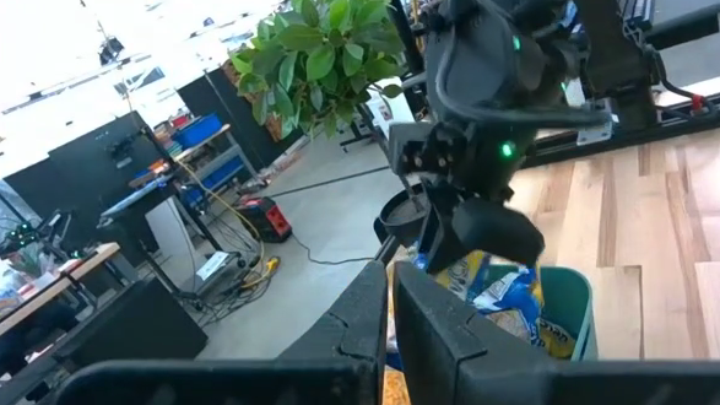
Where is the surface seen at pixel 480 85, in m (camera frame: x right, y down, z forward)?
(0.074, -0.073, 0.249)

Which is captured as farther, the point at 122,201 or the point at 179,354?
the point at 122,201

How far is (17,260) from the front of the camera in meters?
2.275

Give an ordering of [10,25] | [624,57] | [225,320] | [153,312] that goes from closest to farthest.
[624,57] < [153,312] < [225,320] < [10,25]

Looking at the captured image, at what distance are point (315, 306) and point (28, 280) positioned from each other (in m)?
1.710

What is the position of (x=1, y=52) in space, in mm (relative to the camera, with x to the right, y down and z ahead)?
(-3424, -1436, 3721)

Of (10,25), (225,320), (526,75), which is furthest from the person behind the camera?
(10,25)

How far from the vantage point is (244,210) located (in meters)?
3.521

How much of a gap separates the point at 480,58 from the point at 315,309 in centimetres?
221.2

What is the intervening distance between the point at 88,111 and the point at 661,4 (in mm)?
4895

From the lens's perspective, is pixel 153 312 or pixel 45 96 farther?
pixel 45 96

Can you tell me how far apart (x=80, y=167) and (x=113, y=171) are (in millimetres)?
216

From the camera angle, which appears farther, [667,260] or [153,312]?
[153,312]

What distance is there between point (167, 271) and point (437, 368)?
145.90 inches

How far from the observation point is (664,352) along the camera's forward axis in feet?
1.116

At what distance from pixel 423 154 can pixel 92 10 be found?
17.548 feet

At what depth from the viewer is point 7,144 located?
367.9cm

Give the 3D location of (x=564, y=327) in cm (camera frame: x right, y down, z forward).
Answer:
(19.4, 11.8, 37.6)

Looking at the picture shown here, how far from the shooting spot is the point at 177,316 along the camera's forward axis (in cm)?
244.0

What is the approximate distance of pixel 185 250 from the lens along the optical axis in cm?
335.4

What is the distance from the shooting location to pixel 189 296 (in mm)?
3064

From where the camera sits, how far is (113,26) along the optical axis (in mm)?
4380

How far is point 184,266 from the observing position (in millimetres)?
3361
